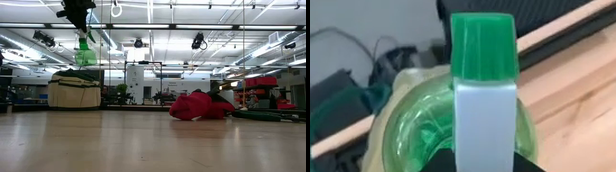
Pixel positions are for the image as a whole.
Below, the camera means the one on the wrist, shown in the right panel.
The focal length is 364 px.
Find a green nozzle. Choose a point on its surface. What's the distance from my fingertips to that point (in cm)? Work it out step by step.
Where the fingertips would meet: at (479, 170), depth ≈ 11.0 cm
Green nozzle: at (483, 45), depth ≈ 8.2 cm
Forward = object depth - fingertip depth = 8.2 - 11.0 = -2.8 cm
Right of the fingertips ≈ -0.2 cm
Down from the fingertips ≈ -3.3 cm
Total distance = sqrt(forward^2 + right^2 + down^2) = sqrt((-2.8)^2 + (-0.2)^2 + (-3.3)^2) = 4.3 cm
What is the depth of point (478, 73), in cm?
8.3
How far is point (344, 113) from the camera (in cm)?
83.8
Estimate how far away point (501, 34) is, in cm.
8.2
